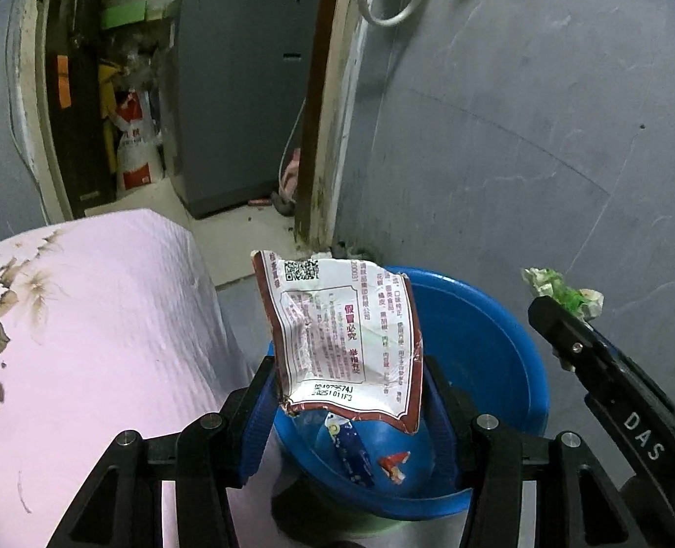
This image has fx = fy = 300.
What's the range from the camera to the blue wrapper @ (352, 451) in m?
0.411 m
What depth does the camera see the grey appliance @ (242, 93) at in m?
0.830 m
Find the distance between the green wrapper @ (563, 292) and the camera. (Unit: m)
0.124 m
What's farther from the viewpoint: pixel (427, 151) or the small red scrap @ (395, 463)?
Pixel (427, 151)
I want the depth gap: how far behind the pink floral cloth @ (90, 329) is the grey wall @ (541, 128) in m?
0.276 m
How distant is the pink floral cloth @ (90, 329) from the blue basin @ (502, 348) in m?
0.367 m
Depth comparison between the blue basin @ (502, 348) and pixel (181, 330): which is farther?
The blue basin @ (502, 348)
